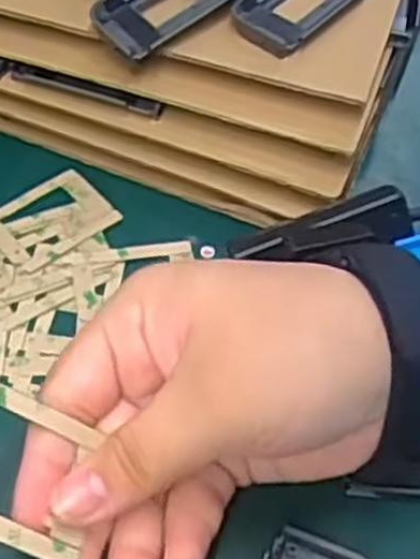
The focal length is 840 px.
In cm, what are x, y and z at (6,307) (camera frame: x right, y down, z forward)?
(-8.3, 1.1, 34.7)

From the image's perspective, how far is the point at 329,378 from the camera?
247mm

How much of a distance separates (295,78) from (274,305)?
0.135 meters

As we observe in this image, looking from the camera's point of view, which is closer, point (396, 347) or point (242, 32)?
point (396, 347)

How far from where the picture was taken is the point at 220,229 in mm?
381

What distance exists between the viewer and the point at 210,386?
9.49 inches

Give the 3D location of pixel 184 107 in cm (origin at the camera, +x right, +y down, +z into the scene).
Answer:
(-1.1, -7.6, 36.4)

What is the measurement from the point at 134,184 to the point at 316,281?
147mm

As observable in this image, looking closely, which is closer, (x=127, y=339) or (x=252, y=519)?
(x=127, y=339)

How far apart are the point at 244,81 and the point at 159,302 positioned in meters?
0.139

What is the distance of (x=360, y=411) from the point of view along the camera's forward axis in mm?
256

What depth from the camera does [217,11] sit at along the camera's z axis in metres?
0.366

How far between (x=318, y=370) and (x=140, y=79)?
6.88 inches

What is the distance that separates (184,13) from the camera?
1.201 feet

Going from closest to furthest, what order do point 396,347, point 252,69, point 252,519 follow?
point 396,347
point 252,519
point 252,69

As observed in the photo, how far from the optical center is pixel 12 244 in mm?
363

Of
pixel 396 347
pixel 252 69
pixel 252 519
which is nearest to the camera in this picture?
pixel 396 347

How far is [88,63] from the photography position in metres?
0.371

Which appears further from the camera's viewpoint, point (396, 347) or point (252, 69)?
point (252, 69)

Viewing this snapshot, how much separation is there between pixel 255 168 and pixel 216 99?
0.036 meters

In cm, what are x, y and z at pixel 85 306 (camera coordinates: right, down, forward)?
(-5.1, 1.0, 35.0)

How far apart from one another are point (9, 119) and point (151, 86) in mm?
79

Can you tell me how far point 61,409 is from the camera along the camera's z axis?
0.872 feet
